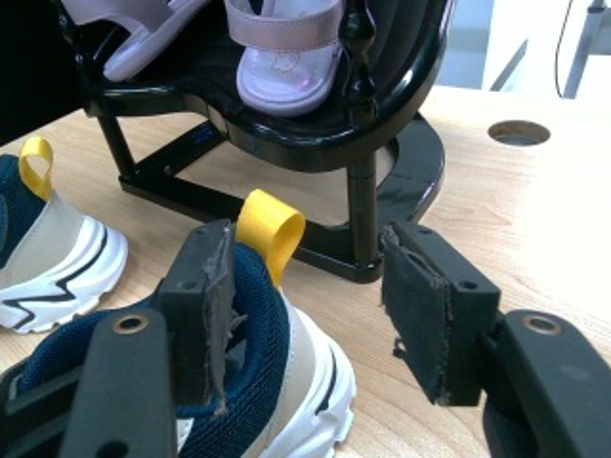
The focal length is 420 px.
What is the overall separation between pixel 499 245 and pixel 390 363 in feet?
0.388

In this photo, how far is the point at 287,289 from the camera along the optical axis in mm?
271

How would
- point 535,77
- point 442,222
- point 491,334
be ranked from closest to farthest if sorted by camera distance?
point 491,334 → point 442,222 → point 535,77

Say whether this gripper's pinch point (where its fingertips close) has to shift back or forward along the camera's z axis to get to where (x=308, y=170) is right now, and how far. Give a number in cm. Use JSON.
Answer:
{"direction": "forward", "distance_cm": 10.4}

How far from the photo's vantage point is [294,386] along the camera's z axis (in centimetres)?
16.4

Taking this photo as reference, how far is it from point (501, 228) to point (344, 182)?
125 millimetres

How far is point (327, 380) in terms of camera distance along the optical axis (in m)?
0.181

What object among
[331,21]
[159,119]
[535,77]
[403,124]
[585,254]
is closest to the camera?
[331,21]

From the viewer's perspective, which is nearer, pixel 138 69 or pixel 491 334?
pixel 491 334

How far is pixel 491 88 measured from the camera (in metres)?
1.776

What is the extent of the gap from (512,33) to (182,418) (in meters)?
2.094

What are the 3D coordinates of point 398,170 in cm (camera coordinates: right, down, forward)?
(7.3, -4.7, 33.9)

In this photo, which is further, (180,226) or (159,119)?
(159,119)

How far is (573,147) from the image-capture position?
359mm

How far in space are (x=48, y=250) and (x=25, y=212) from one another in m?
0.028

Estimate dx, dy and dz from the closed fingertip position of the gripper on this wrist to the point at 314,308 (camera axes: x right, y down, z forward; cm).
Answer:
(0.5, 4.2, 14.4)

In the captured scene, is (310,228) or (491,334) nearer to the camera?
(491,334)

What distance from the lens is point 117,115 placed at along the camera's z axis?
292 mm

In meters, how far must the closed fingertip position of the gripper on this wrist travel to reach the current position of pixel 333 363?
0.094

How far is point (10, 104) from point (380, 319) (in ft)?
2.139

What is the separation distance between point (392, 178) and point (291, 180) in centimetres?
8.8

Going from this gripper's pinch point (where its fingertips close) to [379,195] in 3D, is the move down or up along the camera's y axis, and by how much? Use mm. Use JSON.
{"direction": "up", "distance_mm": 31}

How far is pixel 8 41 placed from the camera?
22.66 inches

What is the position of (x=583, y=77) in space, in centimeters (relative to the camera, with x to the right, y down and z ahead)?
(94.8, -52.1, 148.8)

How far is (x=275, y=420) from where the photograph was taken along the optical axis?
0.507ft

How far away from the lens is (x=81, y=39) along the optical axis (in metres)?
0.311

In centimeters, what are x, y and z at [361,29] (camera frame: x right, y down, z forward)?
(2.3, -8.4, 17.6)
